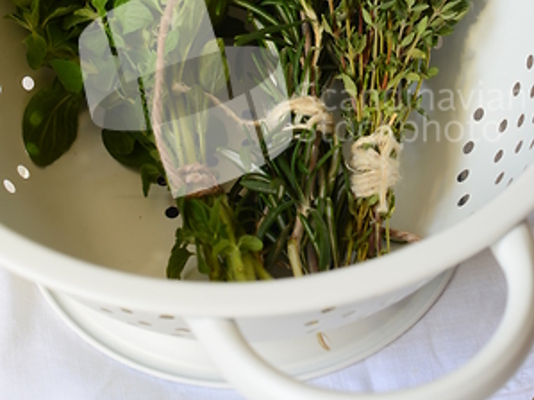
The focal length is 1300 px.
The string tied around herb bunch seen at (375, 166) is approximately 1.7 cm in width.
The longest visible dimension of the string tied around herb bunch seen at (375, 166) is 2.8 cm.
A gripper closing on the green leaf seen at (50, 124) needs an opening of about 2.1 cm.
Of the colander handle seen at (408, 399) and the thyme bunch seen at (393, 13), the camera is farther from the thyme bunch.
